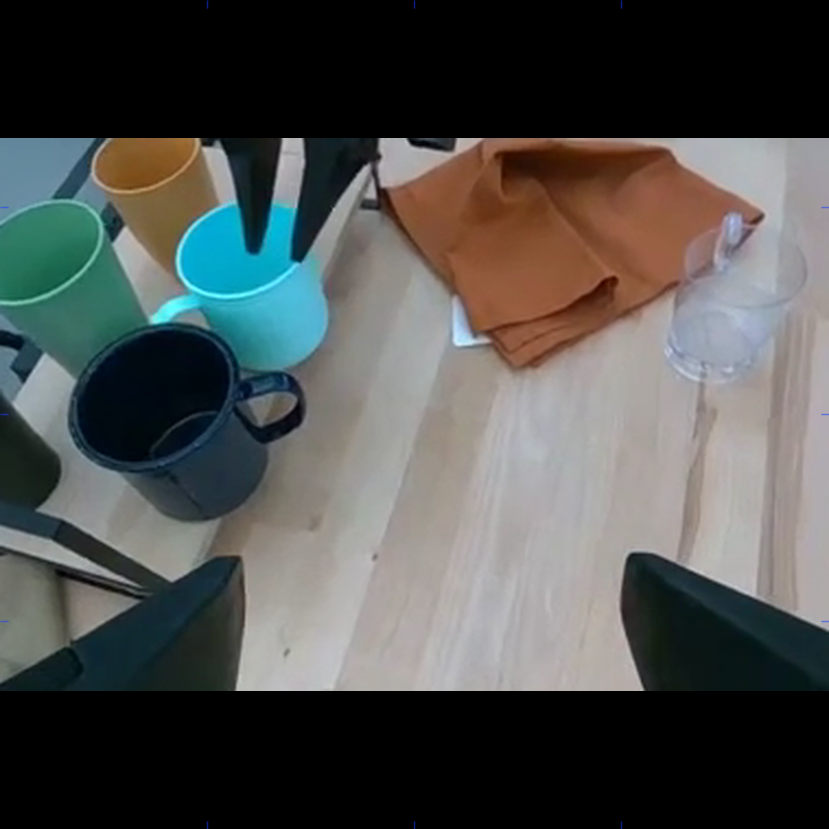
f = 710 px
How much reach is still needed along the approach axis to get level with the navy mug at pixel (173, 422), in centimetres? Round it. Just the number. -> 36
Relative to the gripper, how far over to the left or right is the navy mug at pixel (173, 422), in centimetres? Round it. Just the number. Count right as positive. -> -15
